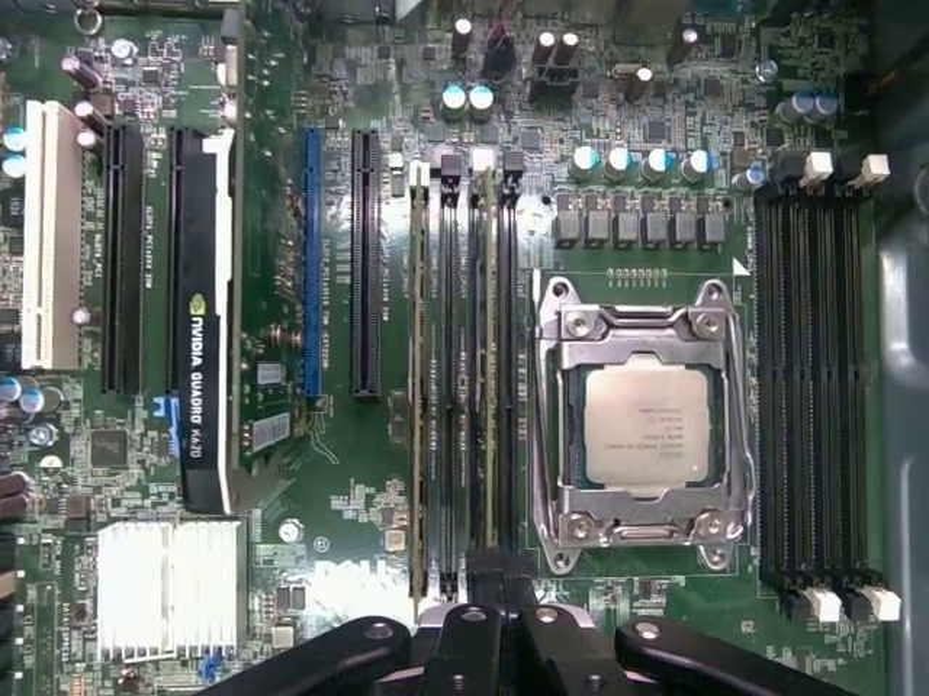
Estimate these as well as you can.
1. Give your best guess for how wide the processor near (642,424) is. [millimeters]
Around 44 mm across.
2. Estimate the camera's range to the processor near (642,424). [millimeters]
Its depth is about 196 mm.
